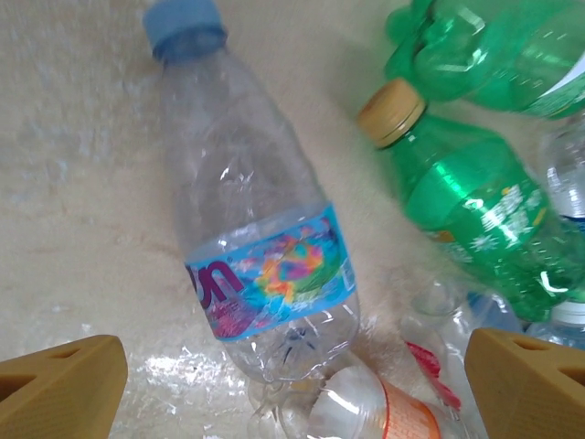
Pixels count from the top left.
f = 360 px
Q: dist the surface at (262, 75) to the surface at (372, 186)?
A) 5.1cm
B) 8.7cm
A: B
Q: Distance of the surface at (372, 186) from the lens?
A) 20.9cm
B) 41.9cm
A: A
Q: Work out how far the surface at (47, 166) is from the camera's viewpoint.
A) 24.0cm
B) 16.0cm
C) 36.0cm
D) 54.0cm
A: B
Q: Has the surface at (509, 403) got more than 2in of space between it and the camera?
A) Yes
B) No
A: A
